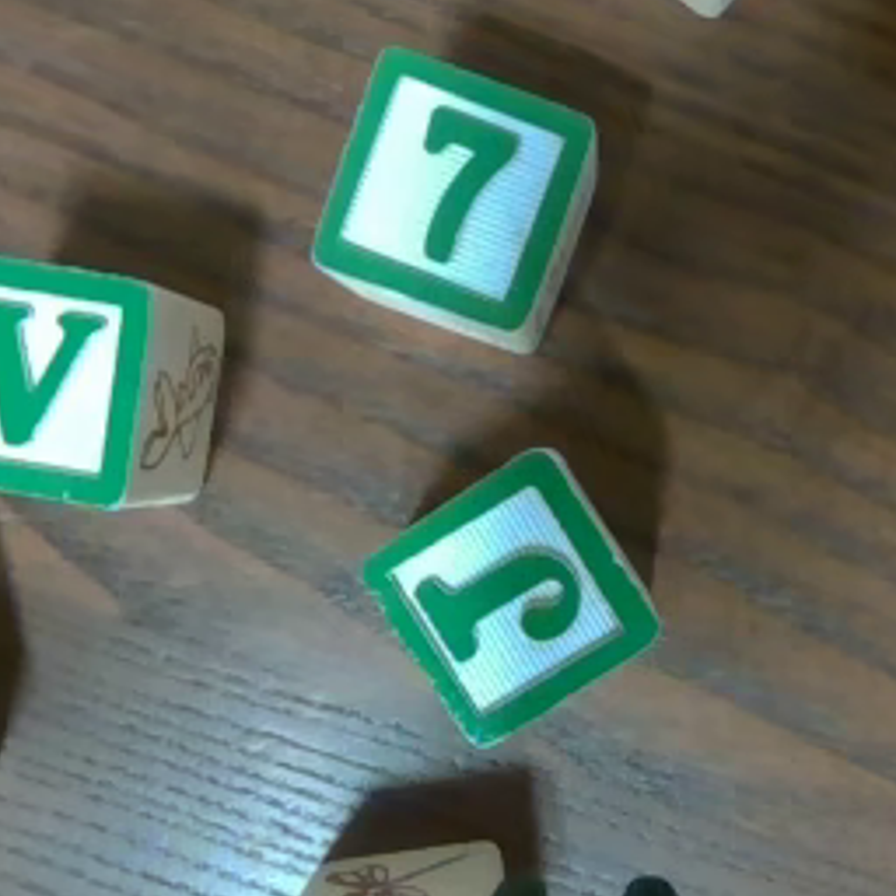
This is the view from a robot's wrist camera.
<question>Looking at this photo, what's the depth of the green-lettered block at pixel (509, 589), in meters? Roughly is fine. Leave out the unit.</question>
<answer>0.15</answer>
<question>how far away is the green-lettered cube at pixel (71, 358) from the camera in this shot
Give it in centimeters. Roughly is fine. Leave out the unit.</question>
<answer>15</answer>
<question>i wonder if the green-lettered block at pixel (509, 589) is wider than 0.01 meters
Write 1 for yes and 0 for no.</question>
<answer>1</answer>
